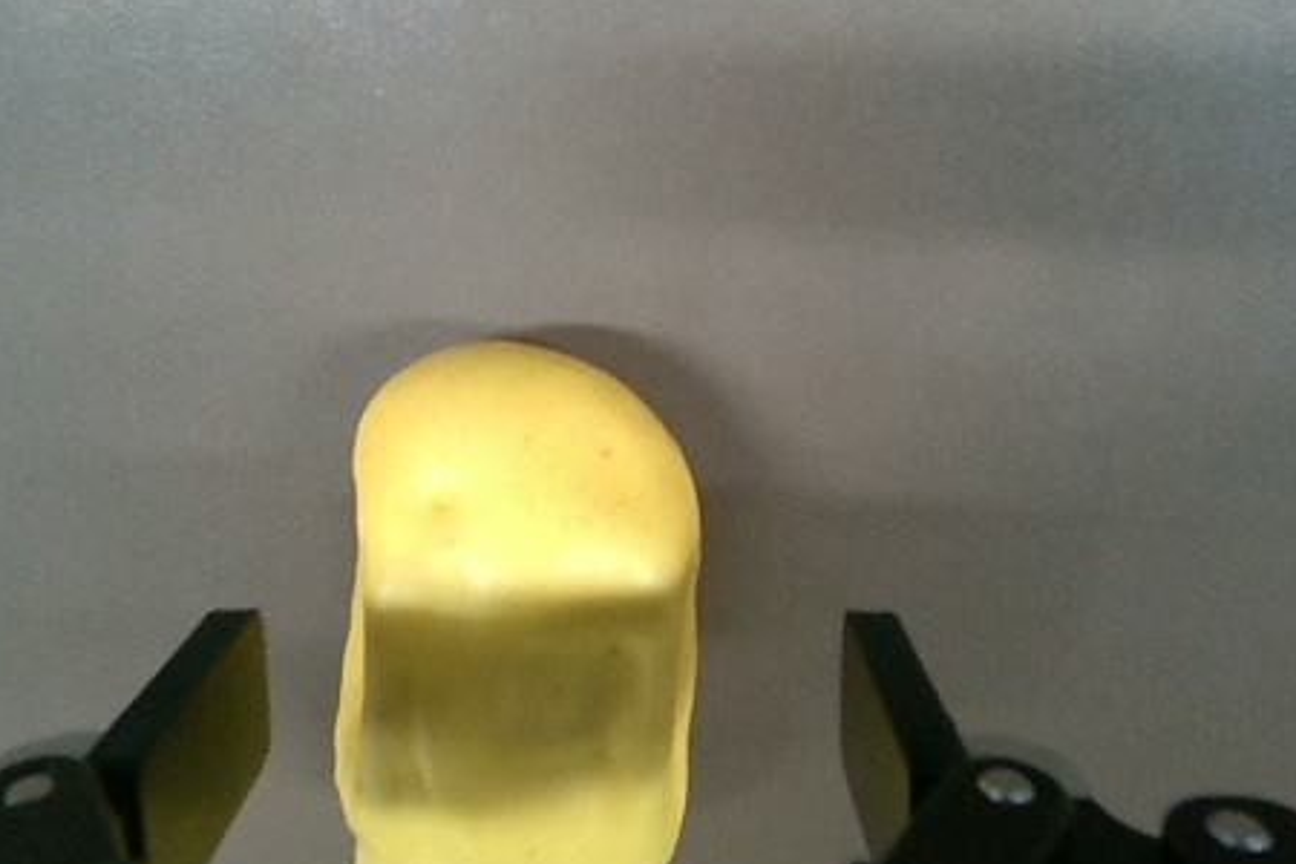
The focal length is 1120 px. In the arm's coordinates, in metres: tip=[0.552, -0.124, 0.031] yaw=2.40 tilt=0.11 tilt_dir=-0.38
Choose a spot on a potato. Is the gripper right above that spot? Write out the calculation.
Potato: pixel (522, 643)
Spot straight below the gripper: (555, 696)
Gap right in the picture ≈ -0.002 m
Gap up in the picture ≈ 0.014 m
Picture right, in the arm's axes = (cos(yaw), sin(yaw)) = (cos(2.40), sin(2.40)) = (-0.737, 0.675)
Picture up, in the arm's axes = (-sin(yaw), cos(yaw)) = (-0.675, -0.737)
Move = gap right × picture right + gap up × picture up = -0.002 × (-0.737, 0.675) + 0.014 × (-0.675, -0.737) = (-0.008, -0.012) m
New position = tip + move = (0.552, -0.124) + (-0.008, -0.012) = (0.544, -0.136) m
Distance to move = √((-0.008)² + (-0.012)²) = 0.014 m
Lined up (within 0.02 m)? 0.014 < 0.02, so yes
